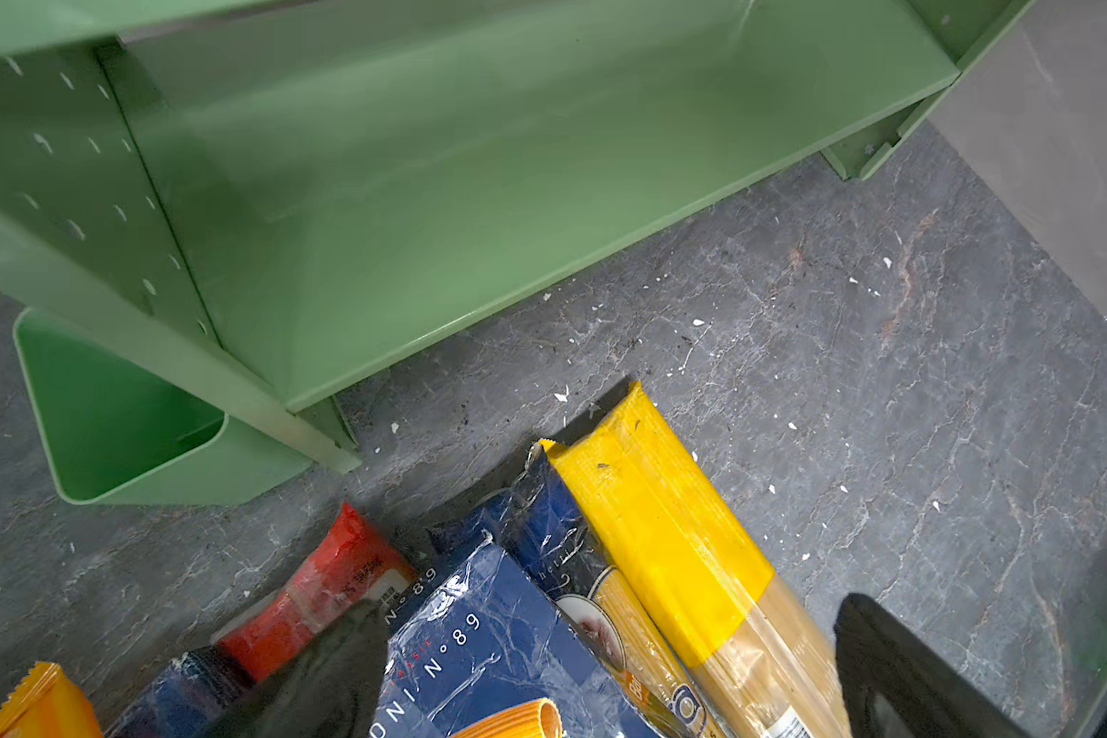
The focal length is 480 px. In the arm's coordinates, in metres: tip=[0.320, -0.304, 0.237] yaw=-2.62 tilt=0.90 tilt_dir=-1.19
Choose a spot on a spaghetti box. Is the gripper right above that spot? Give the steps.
Spaghetti box: at (503, 720)
Going straight down, the gripper lands at: (558, 606)
Error right in the image ≈ -0.021 m
Error up in the image ≈ -0.041 m
Image right, in the arm's axes = (cos(yaw), sin(yaw)) = (cos(-2.62), sin(-2.62)) = (-0.867, -0.498)
Image up, in the arm's axes = (-sin(yaw), cos(yaw)) = (0.498, -0.867)
Move = error right · image right + error up · image up = -0.021 · (-0.867, -0.498) + (-0.041) · (0.498, -0.867) = (-0.002, 0.046) m
New position = tip + move = (0.320, -0.304) + (-0.002, 0.046) = (0.318, -0.258) m
Distance to move = √((-0.002)² + 0.046²) = 0.046 m
Lined up (within 0.02 m)? 0.046 ≥ 0.02, so no
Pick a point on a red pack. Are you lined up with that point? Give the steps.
Red pack: at (352, 569)
Going straight down, the gripper lands at: (558, 606)
Error right in the image ≈ -0.108 m
Error up in the image ≈ 0.016 m
Image right, in the arm's axes = (cos(yaw), sin(yaw)) = (cos(-2.62), sin(-2.62)) = (-0.867, -0.498)
Image up, in the arm's axes = (-sin(yaw), cos(yaw)) = (0.498, -0.867)
Move = error right · image right + error up · image up = -0.108 · (-0.867, -0.498) + 0.016 · (0.498, -0.867) = (0.102, 0.040) m
New position = tip + move = (0.320, -0.304) + (0.102, 0.040) = (0.422, -0.264) m
Distance to move = √(0.102² + 0.040²) = 0.110 m
Lined up (within 0.02 m)? 0.110 ≥ 0.02, so no
